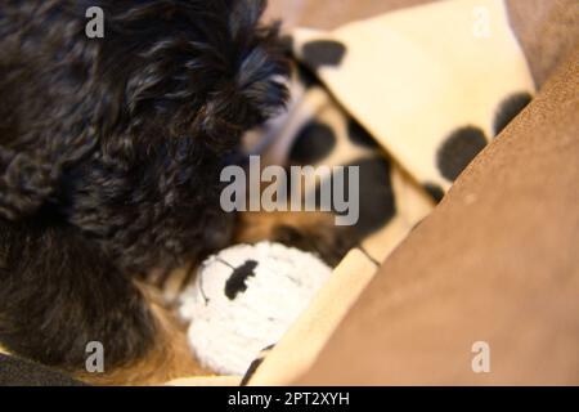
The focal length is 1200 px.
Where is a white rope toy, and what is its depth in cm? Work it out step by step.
Position in the image: (247, 301)
Edges: (192, 349), (306, 252)
Apparent size = √((306 - 192)² + (349 - 252)²) = 150 px
Actual size ≈ 7.0 cm
Depth = focal length · actual size / apparent size = 1200 · 7.0 / 150 = 56.0 cm
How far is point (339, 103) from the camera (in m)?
0.638
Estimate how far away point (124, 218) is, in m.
0.555
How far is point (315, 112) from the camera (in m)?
0.646
